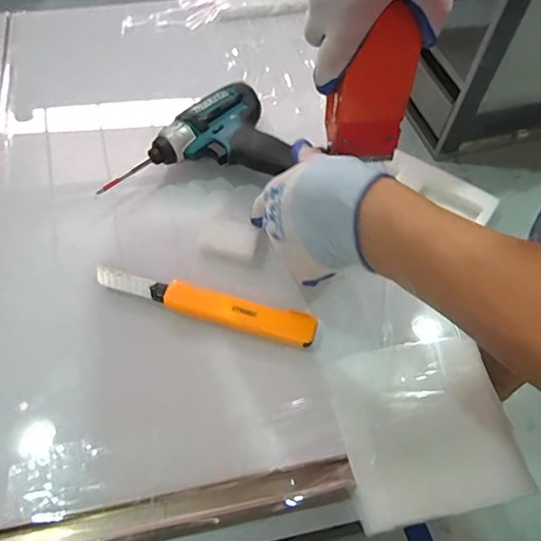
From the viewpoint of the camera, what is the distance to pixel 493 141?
1.38 metres

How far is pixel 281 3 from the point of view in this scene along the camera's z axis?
0.71m

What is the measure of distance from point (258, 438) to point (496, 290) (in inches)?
8.97

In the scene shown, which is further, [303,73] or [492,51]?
[492,51]

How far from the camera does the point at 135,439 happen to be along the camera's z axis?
0.40 metres

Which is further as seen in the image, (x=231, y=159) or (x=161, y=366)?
(x=231, y=159)

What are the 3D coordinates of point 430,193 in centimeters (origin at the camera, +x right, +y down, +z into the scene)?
(41.5, -20.0, 125.3)

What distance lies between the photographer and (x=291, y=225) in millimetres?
373

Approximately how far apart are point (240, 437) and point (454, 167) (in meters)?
1.16

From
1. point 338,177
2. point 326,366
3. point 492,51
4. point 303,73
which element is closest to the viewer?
point 338,177

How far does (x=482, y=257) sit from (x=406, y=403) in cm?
18.2

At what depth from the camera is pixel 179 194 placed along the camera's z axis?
532 millimetres

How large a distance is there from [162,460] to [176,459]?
0.45 inches

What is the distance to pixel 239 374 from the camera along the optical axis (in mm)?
433

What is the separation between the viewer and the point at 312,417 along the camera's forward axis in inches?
15.80

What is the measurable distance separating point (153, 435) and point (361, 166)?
0.28 meters

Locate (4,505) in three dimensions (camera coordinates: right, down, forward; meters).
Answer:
(-0.201, 0.178, 0.366)

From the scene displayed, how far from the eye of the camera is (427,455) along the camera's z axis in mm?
390

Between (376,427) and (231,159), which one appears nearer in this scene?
(376,427)

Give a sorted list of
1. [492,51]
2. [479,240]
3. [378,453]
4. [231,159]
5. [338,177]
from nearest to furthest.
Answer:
[479,240] < [338,177] < [378,453] < [231,159] < [492,51]

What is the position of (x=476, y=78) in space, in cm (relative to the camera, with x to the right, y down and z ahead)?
(49.2, -46.0, 115.4)

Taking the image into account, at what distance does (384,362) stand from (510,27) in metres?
0.96

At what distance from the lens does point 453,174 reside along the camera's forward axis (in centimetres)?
128.9
